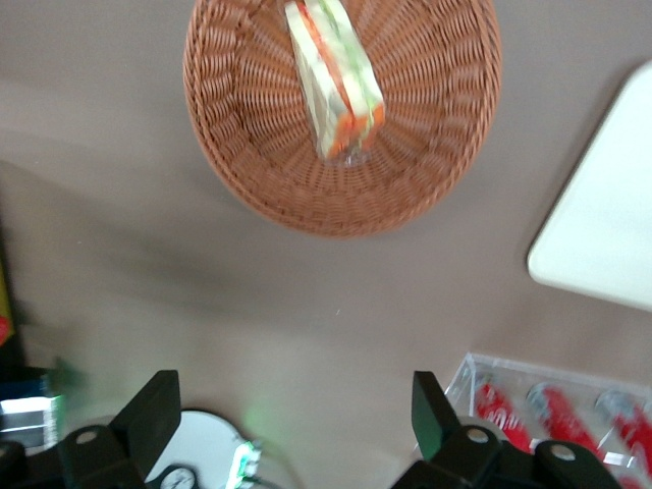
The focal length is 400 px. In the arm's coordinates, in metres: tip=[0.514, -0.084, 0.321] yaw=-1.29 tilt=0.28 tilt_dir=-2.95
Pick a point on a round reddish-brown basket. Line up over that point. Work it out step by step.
Round reddish-brown basket: pixel (256, 195)
Going straight down, the gripper lands at: (322, 176)
Gap right in the image ≈ -0.069 m
Gap up in the image ≈ -0.009 m
Image right, in the arm's axes = (cos(yaw), sin(yaw)) = (cos(-1.29), sin(-1.29)) = (0.277, -0.961)
Image up, in the arm's axes = (-sin(yaw), cos(yaw)) = (0.961, 0.277)
Move = gap right × image right + gap up × image up = -0.069 × (0.277, -0.961) + (-0.009) × (0.961, 0.277) = (-0.028, 0.064) m
New position = tip + move = (0.514, -0.084) + (-0.028, 0.064) = (0.486, -0.020) m
Length of the move = √((-0.028)² + 0.064²) = 0.070 m
Lined up before the move (within 0.02 m)? 0.070 ≥ 0.02, so no
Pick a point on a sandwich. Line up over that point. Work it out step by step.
Sandwich: pixel (336, 82)
Going straight down, the gripper lands at: (322, 176)
Gap right in the image ≈ 0.016 m
Gap up in the image ≈ 0.104 m
Image right, in the arm's axes = (cos(yaw), sin(yaw)) = (cos(-1.29), sin(-1.29)) = (0.277, -0.961)
Image up, in the arm's axes = (-sin(yaw), cos(yaw)) = (0.961, 0.277)
Move = gap right × image right + gap up × image up = 0.016 × (0.277, -0.961) + 0.104 × (0.961, 0.277) = (0.104, 0.013) m
New position = tip + move = (0.514, -0.084) + (0.104, 0.013) = (0.618, -0.071) m
Length of the move = √(0.104² + 0.013²) = 0.105 m
Lined up before the move (within 0.02 m)? 0.105 ≥ 0.02, so no
